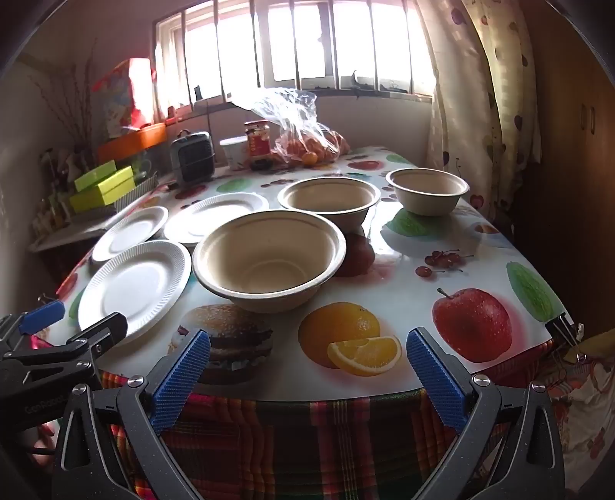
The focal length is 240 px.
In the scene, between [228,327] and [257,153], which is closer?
[228,327]

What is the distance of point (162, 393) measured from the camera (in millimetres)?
61

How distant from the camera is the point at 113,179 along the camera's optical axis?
50.5 centimetres

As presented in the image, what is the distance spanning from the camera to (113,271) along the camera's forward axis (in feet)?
0.830

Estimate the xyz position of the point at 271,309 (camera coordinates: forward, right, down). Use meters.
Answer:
(0.175, -0.026, 0.036)

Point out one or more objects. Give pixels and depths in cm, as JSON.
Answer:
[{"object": "table", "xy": [481, 269], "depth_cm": 21.6}, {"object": "far-middle plate", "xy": [215, 217], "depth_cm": 36.7}]

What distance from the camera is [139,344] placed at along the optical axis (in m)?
0.175

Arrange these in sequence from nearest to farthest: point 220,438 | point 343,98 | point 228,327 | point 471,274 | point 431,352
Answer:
point 431,352 < point 220,438 < point 228,327 < point 471,274 < point 343,98

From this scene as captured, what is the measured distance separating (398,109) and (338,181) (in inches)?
24.51

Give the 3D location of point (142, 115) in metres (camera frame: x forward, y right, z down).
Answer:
(0.595, -0.611, -0.541)

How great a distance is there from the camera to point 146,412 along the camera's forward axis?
0.053 m

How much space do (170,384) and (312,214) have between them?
203mm

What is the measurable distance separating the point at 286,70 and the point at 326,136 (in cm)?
40.9

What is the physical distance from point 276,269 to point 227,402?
0.141m

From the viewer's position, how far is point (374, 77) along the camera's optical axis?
649mm

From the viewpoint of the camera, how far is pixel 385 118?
71.0 cm

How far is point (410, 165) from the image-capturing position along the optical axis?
527 millimetres

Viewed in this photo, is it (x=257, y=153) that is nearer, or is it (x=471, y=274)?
(x=471, y=274)
